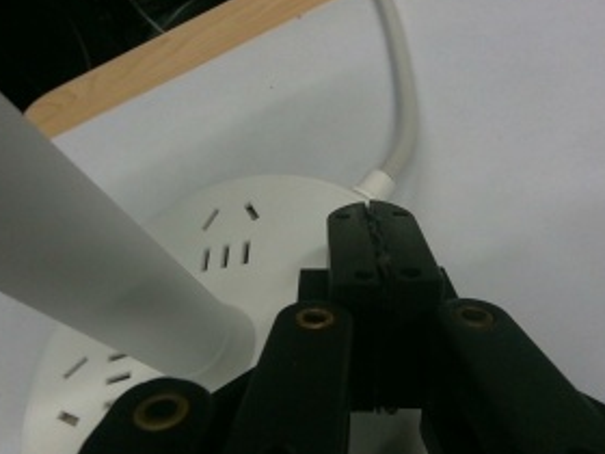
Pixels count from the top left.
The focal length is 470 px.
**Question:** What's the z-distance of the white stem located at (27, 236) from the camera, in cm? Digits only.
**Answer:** 7.8

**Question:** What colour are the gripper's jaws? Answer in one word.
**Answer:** Black

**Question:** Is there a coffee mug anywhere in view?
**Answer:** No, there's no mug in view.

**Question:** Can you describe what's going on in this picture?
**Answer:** A dark gripper with closed jaws is positioned over a round white power strip that has a thick pole rising from it. A pale cord runs from the edge of the power strip across a light surface. A wooden edge borders the surface, with a dark area beyond it.

